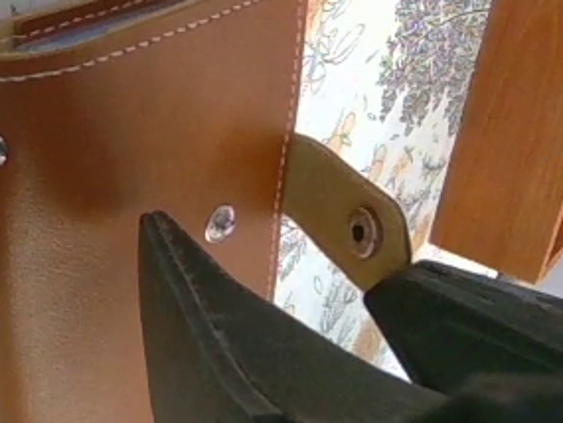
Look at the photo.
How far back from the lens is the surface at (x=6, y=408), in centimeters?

15.9 cm

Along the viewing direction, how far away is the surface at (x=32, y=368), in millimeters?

153 mm

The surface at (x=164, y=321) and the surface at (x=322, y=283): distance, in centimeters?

21.2 cm

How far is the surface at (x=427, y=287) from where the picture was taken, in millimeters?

167 mm

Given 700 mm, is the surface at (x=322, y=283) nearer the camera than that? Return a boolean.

true

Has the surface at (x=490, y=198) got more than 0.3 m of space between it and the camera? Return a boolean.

true

